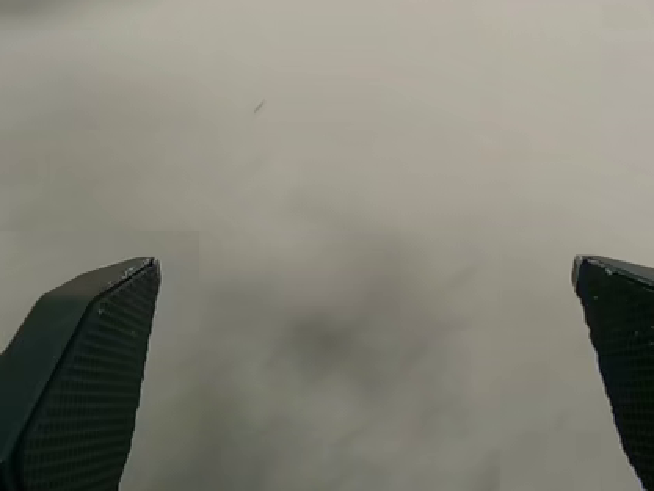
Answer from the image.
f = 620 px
Input: How much is the distance from point column 146, row 316 to point column 98, row 488? Answer in meters. Use a full sentence.
Output: Taking depth into account, point column 146, row 316 and point column 98, row 488 are 0.029 m apart.
Input: How much is the distance from point column 96, row 275 to point column 43, row 306? Answer in meters. Use a full sentence.
Output: Taking depth into account, point column 96, row 275 and point column 43, row 306 are 0.013 m apart.
Input: How much is the distance from point column 290, row 363 to point column 69, row 452? Answer in meters. Use a full sentence.
Output: Taking depth into account, point column 290, row 363 and point column 69, row 452 are 0.075 m apart.
Input: Is the separation between point column 43, row 306 and the camera under 0.11 m? Yes or no?
Output: Yes.
Input: Which is farther out, point column 98, row 488 or point column 290, row 363? Use a full sentence.
Output: As for point column 98, row 488 and point column 290, row 363, the farther away is point column 290, row 363.
Input: From this vantage point, how far off is point column 96, row 275? Answer in meters. Use a full sentence.
Output: From the viewpoint of this photo, point column 96, row 275 is 0.086 m away.
Input: Compare point column 626, row 430 with point column 69, row 452: which one is closer to the camera? Use a full sentence.
Output: Depth-wise, of point column 626, row 430 and point column 69, row 452, the nearer is point column 69, row 452.
Input: Could you estimate how far point column 146, row 316 is from the camera? Answer in meters. Use a full sentence.
Output: In this image, the depth of point column 146, row 316 is roughly 0.096 m.
